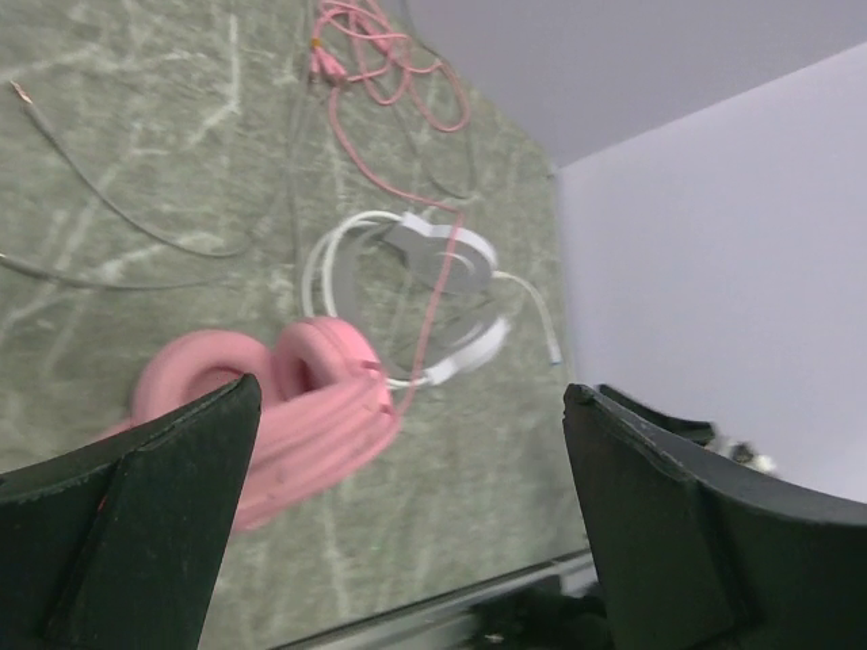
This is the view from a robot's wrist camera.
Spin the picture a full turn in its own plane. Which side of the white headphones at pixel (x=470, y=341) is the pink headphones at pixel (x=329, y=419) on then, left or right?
Left

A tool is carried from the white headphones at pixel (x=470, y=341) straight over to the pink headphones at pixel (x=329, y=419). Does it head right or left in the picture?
Left

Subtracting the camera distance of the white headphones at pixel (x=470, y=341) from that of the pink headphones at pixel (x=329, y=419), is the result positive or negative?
Negative

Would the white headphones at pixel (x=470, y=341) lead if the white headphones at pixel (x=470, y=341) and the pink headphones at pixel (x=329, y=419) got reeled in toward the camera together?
No

